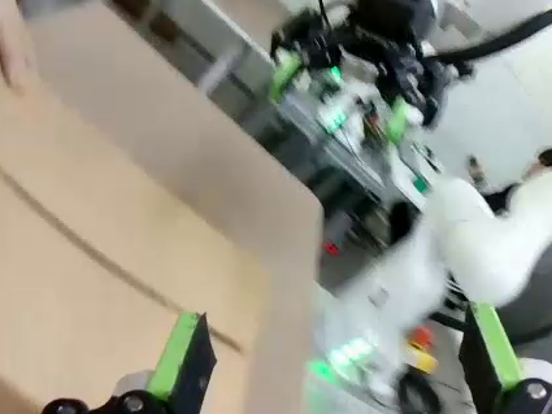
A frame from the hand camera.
1. I'd like the distance from the camera to point x=53, y=373. (in cm) Round it.
28 centimetres
2. the depth at point x=16, y=260? (in cm) Round it.
32 centimetres
3. Of point x=34, y=274 and point x=3, y=380, which has the smaller depth?
point x=3, y=380
4. How far away does point x=98, y=312 sit from the point where this was shot? (in cm) Round it.
35 centimetres
5. Which is at a greater distance from the camera, point x=38, y=301 or point x=31, y=400?
point x=38, y=301
6. Distance from point x=16, y=260 to point x=34, y=274? (in cm) Round it.
2 centimetres
